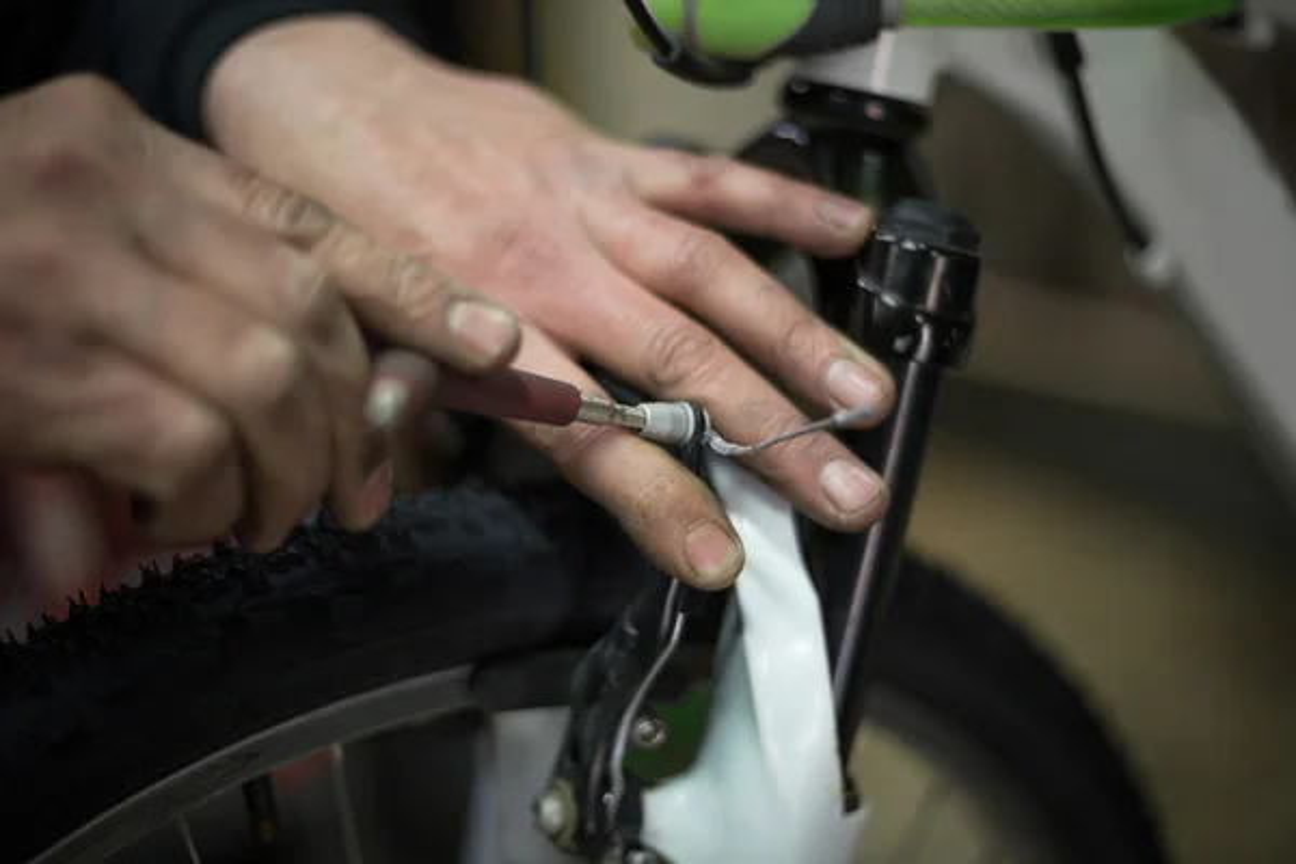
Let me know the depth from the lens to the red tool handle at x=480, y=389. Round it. About 46 cm.
